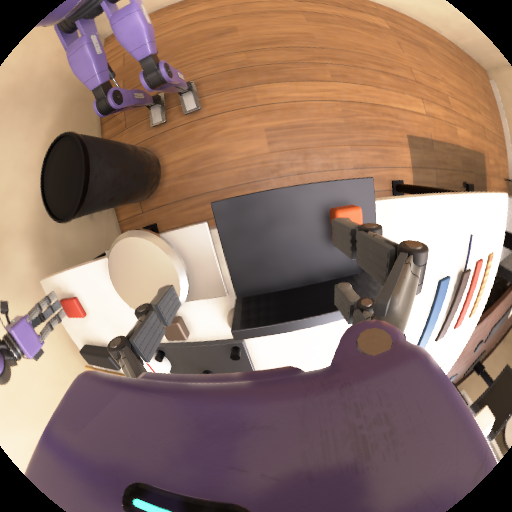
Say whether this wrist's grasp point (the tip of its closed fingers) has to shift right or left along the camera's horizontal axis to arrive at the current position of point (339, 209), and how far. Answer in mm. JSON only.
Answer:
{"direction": "right", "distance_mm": 119}

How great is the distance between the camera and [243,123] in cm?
83.0

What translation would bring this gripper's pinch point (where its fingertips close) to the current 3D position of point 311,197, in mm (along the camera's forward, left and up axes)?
(118, -83, 105)

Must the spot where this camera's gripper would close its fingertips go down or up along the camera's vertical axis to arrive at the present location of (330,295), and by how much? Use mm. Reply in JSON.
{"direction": "down", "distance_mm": 39}

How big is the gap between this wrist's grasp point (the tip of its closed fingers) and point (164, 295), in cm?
6.8

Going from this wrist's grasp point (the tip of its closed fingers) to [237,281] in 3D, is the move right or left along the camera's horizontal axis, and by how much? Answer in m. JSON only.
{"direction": "left", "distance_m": 0.028}

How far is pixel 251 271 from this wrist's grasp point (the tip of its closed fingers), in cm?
15.9

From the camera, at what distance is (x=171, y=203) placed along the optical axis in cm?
97.5

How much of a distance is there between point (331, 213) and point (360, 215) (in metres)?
0.043

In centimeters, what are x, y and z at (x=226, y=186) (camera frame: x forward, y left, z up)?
(95.1, 15.4, 36.3)

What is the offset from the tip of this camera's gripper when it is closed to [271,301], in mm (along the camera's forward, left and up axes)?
(141, -26, -50)

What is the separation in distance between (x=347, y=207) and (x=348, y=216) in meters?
0.014

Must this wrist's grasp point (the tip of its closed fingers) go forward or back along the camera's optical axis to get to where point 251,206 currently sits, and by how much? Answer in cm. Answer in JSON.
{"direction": "forward", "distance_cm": 12.3}

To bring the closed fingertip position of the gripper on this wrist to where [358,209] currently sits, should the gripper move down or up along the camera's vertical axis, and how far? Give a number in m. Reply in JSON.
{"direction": "up", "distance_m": 0.086}

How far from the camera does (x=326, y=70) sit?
0.687m

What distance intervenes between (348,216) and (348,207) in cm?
1.4

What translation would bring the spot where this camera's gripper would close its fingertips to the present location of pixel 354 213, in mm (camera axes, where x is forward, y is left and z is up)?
(96, -141, 80)

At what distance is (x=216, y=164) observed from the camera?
2.979 ft

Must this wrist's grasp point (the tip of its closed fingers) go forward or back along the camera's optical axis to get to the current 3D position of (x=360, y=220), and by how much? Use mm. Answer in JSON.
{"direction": "forward", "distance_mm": 100}

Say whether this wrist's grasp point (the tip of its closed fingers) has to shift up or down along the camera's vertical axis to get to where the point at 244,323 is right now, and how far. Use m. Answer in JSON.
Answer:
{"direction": "down", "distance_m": 0.072}
